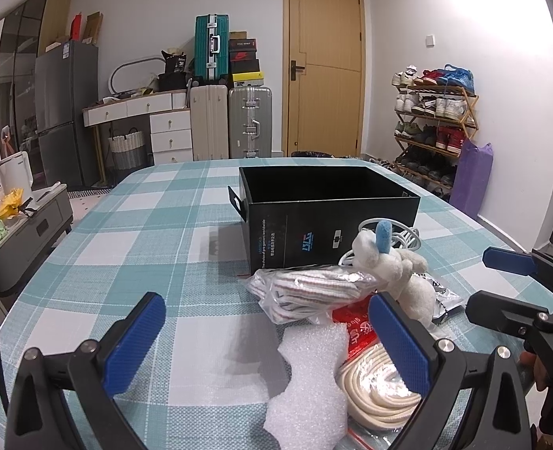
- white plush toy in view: 1
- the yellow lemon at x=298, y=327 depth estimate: yellow lemon not visible
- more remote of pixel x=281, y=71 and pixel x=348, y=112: pixel x=348, y=112
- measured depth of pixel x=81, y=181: 162.4 centimetres
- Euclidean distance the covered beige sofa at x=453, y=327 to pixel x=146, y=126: not in frame
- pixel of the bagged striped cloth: x=309, y=288
